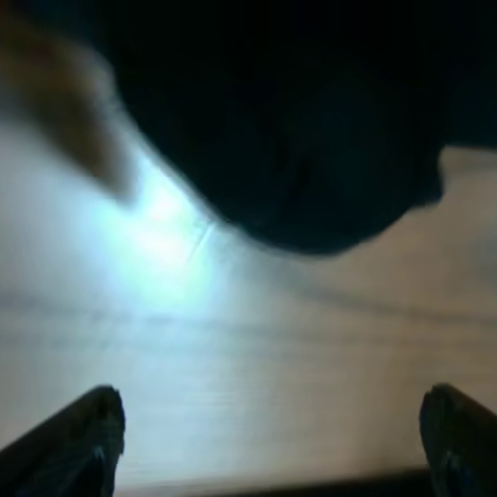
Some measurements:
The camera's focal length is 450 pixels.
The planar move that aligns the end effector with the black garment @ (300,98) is 0.3 inches to the right and 2.2 inches up.
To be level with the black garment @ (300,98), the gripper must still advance 1.8 inches.
